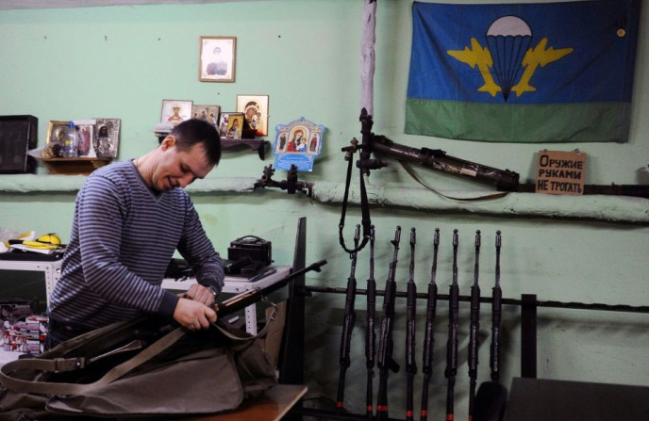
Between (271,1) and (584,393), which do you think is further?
(271,1)

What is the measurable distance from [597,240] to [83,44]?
2841 millimetres

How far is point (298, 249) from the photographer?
114 inches

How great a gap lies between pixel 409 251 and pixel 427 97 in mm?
767

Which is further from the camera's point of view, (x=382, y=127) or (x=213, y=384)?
(x=382, y=127)

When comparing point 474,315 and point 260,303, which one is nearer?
point 474,315

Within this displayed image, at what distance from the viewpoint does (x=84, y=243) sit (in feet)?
5.40

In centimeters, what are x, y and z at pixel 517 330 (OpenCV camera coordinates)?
(92, 57, 301)

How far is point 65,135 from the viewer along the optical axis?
11.1 feet

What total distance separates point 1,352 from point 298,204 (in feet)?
5.05

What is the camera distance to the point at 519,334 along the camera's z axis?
302 centimetres

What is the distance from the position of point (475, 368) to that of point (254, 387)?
4.83ft

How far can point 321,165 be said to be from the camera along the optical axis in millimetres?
3236

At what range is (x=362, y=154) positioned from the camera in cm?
298

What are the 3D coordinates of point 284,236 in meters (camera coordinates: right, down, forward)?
(-0.21, 0.14, 3.26)

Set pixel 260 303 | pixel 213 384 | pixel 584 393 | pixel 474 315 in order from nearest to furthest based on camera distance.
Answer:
pixel 584 393 < pixel 213 384 < pixel 474 315 < pixel 260 303

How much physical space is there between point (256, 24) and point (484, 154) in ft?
4.42

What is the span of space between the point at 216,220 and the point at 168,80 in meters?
0.80

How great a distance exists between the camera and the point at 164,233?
1880 mm

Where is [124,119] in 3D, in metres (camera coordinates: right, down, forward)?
(-1.08, -0.50, 3.41)

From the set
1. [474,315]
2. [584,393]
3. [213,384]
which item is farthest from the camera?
[474,315]

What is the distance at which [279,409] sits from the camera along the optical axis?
1.52 metres

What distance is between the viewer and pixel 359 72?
10.3ft
